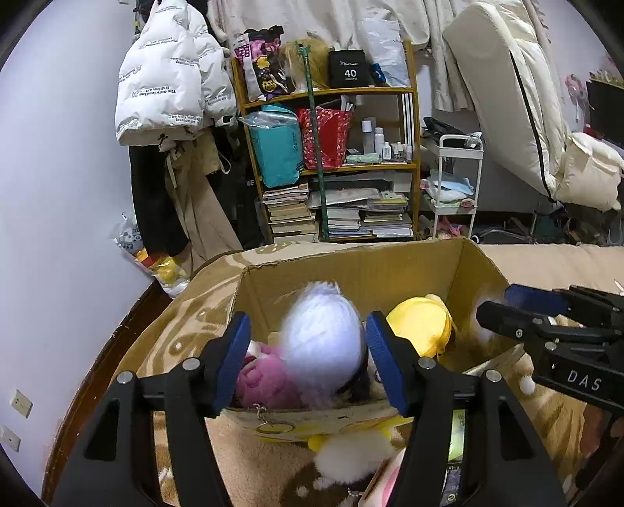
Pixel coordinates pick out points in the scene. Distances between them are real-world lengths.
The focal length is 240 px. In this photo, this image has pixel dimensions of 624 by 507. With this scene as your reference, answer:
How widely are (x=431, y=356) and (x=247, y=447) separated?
203mm

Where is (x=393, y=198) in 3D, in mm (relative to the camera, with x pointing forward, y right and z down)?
(1006, 378, -248)

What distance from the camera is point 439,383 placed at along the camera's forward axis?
0.061 metres

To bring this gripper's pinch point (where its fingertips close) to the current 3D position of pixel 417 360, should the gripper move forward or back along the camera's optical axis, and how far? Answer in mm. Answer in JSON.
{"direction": "back", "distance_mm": 56}

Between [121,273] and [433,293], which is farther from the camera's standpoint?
[121,273]

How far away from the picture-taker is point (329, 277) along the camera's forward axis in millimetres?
244

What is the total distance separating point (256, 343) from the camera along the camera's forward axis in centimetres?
17.6

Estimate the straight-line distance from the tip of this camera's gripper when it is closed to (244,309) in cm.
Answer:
10.3

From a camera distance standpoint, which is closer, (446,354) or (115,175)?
(446,354)

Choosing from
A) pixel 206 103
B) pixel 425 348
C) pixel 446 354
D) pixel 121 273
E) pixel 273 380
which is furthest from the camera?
pixel 121 273

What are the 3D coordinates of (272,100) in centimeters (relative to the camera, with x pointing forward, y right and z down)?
(78.5, -14.2, -59.6)

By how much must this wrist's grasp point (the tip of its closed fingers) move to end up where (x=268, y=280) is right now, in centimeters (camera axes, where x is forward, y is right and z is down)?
(11.0, -4.0, -0.8)

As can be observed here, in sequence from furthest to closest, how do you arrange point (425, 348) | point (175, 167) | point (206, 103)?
point (175, 167)
point (206, 103)
point (425, 348)

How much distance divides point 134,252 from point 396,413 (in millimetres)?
1056

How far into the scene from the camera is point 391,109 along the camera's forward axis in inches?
38.13

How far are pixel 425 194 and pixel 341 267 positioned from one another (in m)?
0.837

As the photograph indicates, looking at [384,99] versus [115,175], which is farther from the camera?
[384,99]

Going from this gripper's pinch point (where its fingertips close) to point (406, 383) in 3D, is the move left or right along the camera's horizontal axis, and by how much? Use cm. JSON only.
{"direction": "right", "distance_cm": 3.2}

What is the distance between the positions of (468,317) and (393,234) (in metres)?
0.869

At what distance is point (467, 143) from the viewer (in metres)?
0.676

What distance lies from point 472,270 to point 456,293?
1.75 inches

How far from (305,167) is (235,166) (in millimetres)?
333

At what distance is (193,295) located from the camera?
416mm

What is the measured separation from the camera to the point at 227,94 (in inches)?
27.32

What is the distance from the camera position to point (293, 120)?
0.805 m

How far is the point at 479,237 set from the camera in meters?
1.052

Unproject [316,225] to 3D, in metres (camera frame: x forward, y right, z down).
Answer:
(1.067, 0.033, -0.128)
